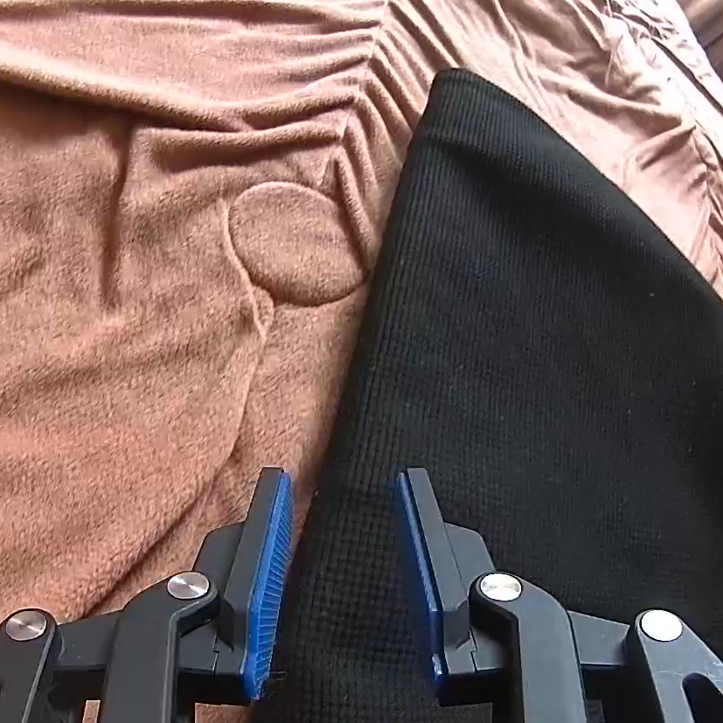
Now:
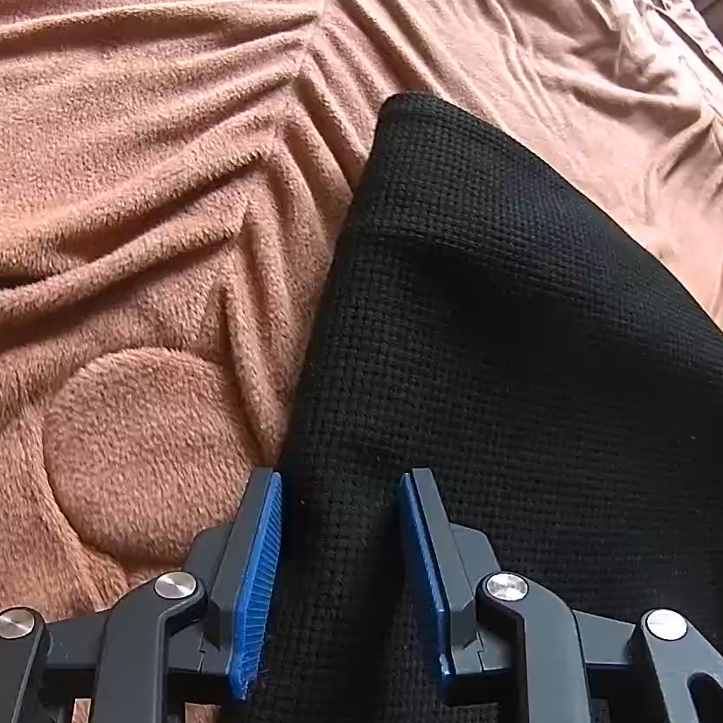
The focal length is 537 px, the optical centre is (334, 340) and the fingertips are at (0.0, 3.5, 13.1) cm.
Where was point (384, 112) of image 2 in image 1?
[437, 79]
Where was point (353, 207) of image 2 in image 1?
[416, 133]
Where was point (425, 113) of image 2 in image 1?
[466, 80]
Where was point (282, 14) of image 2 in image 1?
[359, 17]
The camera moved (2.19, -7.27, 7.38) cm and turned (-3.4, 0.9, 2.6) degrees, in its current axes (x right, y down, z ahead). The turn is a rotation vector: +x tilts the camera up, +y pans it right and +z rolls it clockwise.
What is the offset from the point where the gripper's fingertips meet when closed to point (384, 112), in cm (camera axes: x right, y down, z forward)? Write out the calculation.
Match in image 1: (437, 79)
Lens distortion: too large to triangulate
Depth ≈ 15.5 cm
Right of the camera ≈ 1.5 cm
Down from the camera ≈ -7.1 cm
Offset = (right, down, depth) - fingertips = (1.5, -7.1, 15.5) - (0.0, 3.5, 13.1) = (1.5, -10.6, 2.4) cm
Between the fingers? no
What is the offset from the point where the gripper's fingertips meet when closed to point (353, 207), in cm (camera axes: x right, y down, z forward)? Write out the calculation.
Match in image 1: (416, 133)
Lens distortion: too large to triangulate
Depth ≈ 14.1 cm
Right of the camera = (x - centre x) · depth / focal length = (353 - 334) · 14.1 / 537 = 0.5 cm
Down from the camera = (y - centre y) · depth / focal length = (207 - 340) · 14.1 / 537 = -3.5 cm
Offset = (right, down, depth) - fingertips = (0.5, -3.5, 14.1) - (0.0, 3.5, 13.1) = (0.5, -7.0, 1.0) cm
Between the fingers? no
